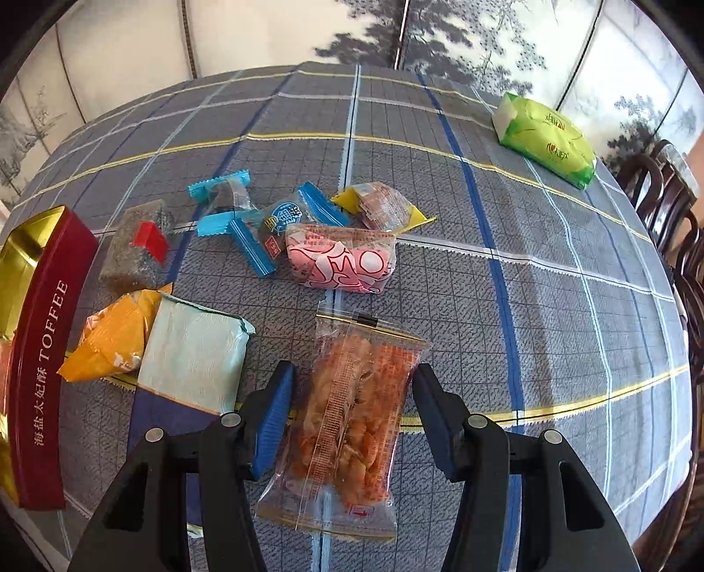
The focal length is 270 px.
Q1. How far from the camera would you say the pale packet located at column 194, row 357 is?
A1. Approximately 109 mm.

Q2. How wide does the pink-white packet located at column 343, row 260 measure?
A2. Approximately 31 mm.

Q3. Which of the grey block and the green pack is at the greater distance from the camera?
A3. The green pack.

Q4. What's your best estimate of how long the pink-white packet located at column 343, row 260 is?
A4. Approximately 50 mm.

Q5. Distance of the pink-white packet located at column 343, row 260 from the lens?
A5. Approximately 119 mm.

